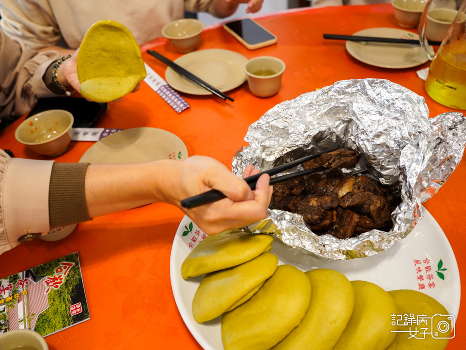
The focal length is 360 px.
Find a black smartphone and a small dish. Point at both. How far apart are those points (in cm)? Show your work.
Black smartphone: at (74, 107), depth ≈ 69.7 cm
Small dish: at (136, 147), depth ≈ 61.9 cm
Gap in the image plane ≈ 16.4 cm
Depth gap = 69.7 − 61.9 = 7.8 cm
Straight-line distance = √(gap in the image plane² + depth gap²) = √(16.4² + 7.8²) = 18.2 cm
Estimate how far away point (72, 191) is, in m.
0.454
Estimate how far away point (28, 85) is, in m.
0.702
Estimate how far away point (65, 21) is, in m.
0.822
